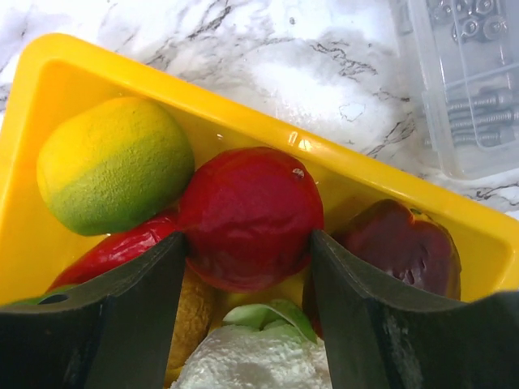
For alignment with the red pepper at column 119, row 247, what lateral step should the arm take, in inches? 2.8 in to the left
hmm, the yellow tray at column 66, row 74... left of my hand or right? left
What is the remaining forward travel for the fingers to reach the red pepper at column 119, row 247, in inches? 0.4 in
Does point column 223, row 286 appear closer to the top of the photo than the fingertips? no
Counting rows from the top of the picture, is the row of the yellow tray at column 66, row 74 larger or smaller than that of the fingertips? smaller
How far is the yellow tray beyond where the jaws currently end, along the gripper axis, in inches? 2.0 in
